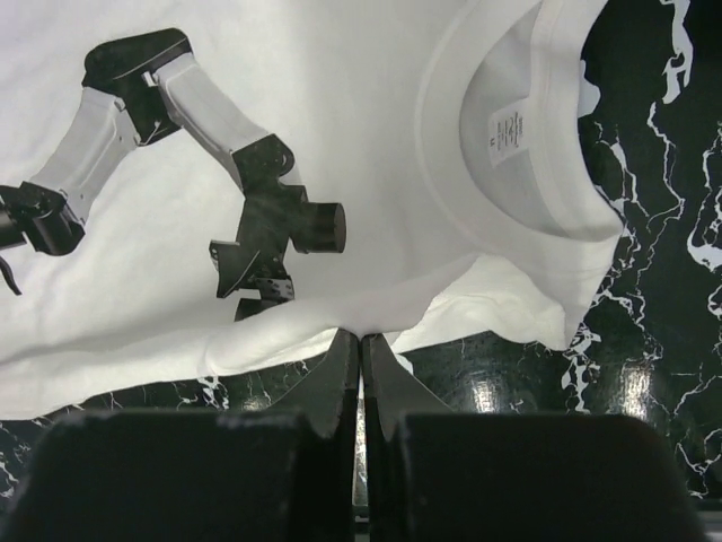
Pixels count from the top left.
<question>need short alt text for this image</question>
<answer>Gripper at the edge of a printed white t-shirt</answer>
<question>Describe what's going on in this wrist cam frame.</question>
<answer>A black gripper at the bottom of the frame is at the edge of a white t-shirt spread on a dark, marble-patterned surface. The shirt has a picture of a grey and black robot arm on it, and its neck opening is at the upper right.</answer>
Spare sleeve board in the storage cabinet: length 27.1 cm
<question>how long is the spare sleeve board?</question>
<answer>27.1 cm</answer>
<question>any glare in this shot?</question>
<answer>Yes, some bright reflections on the dark surface</answer>
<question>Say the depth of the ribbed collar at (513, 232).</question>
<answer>11.2 inches or so.</answer>
